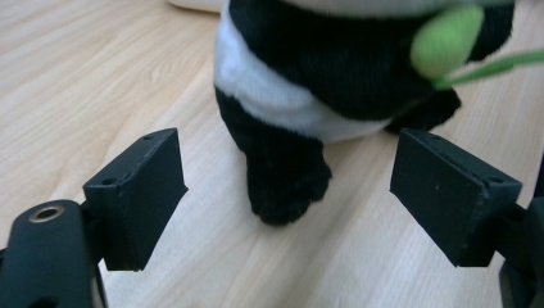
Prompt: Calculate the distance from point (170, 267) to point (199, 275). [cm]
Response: That's roughly 1.7cm.

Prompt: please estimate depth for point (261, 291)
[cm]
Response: Looks like 14.6cm.

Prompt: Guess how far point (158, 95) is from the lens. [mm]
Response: Close to 222mm.

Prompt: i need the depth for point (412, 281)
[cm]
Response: Point (412, 281) sits about 14.9cm away.

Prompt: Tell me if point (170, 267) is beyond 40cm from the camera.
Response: No

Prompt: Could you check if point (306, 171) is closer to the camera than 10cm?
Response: No

